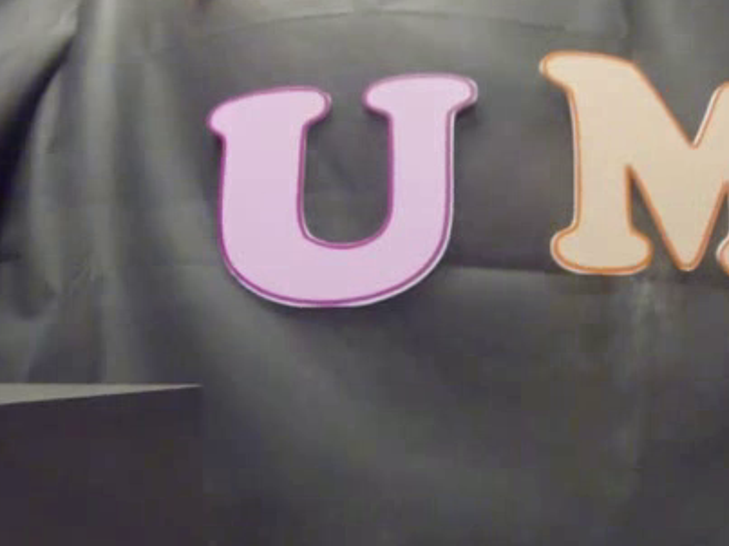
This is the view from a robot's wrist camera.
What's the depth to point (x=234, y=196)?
Around 65.5 centimeters.

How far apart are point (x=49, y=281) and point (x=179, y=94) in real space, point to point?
Around 30.5 centimeters.

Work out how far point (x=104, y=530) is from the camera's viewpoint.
Around 30.6 centimeters.

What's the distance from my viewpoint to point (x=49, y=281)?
Around 67.8 centimeters.

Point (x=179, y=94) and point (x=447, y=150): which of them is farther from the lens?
Point (x=179, y=94).

